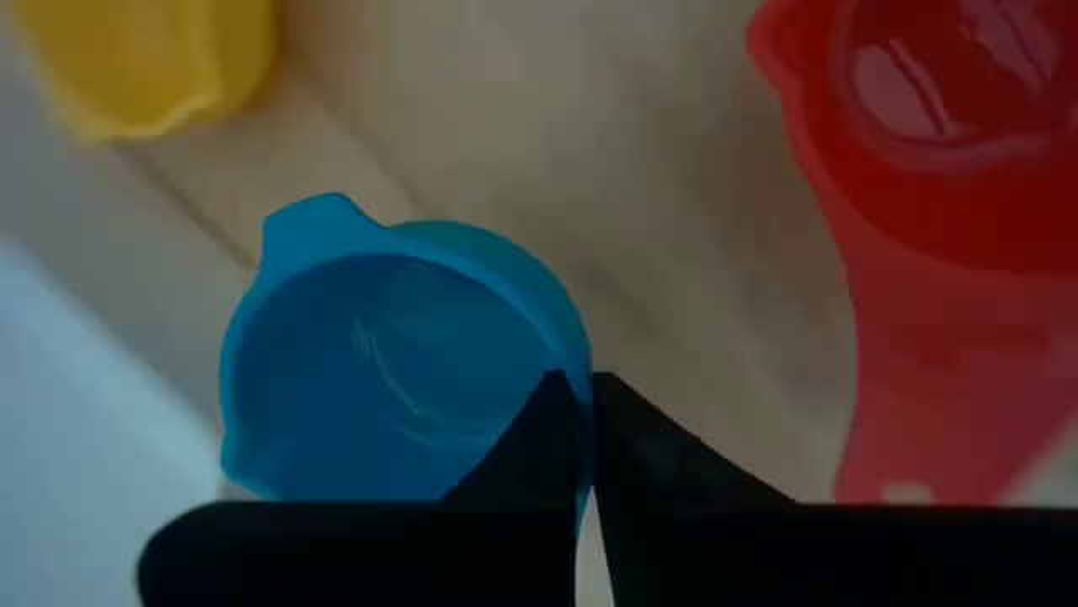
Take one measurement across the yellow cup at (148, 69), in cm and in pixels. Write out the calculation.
Physical size ≈ 5.9 cm
Edge pixels: (39, 69), (266, 69)
Size in the image = 266 - 39 = 227 px
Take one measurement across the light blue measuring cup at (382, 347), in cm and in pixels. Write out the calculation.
Physical size ≈ 7.5 cm
Edge pixels: (224, 347), (588, 347)
Size in the image = 588 - 224 = 364 px
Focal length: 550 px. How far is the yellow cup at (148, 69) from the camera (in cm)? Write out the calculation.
Distance = focal length × physical size / size in the image = 550 × 5.9 / 227 = 14.3 cm
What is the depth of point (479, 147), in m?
0.148
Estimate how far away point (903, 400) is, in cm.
13.9
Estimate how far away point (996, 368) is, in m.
0.129
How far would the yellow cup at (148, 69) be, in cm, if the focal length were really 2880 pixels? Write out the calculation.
Distance = focal length × physical size / size in the image = 2880 × 5.9 / 227 = 74.9 cm
